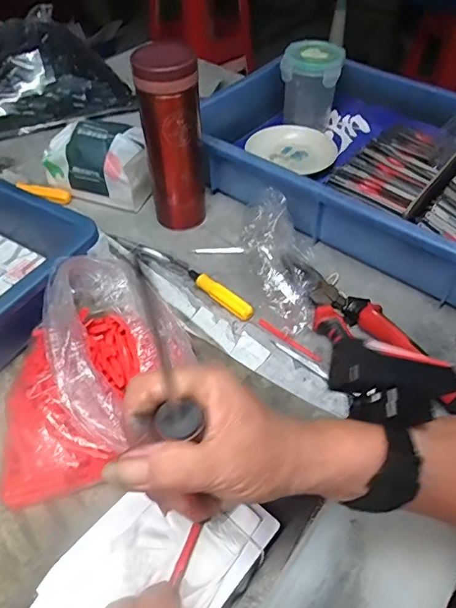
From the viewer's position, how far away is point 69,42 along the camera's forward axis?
68.9 centimetres

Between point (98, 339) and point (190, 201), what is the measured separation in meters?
0.21

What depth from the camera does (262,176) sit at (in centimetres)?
51.5

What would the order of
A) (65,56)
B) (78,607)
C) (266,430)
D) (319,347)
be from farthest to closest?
(65,56) > (319,347) > (78,607) > (266,430)

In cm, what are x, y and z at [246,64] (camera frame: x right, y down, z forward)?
(9.0, -115.8, 227.6)

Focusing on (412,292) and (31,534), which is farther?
(412,292)

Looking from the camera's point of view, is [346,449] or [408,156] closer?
[346,449]

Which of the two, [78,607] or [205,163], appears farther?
[205,163]

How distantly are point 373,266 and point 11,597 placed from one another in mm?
427

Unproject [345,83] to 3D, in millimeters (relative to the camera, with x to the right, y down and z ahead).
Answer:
(173, -324, 692)

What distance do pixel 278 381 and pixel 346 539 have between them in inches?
5.45

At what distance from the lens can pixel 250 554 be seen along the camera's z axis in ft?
0.98

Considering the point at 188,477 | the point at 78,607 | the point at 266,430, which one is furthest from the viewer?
the point at 78,607

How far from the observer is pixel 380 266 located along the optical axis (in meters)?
0.50

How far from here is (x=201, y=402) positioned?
0.22 metres

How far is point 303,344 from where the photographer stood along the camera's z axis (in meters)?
0.44

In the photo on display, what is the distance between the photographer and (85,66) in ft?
2.27

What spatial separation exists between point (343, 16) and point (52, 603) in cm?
237.1

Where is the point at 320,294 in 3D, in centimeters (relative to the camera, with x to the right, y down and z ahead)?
(9.1, -0.9, 46.5)

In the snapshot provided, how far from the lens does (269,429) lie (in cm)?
22.9

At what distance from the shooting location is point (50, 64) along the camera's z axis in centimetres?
65.7

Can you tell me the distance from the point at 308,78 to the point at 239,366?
40.9cm

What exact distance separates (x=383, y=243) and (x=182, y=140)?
225 millimetres
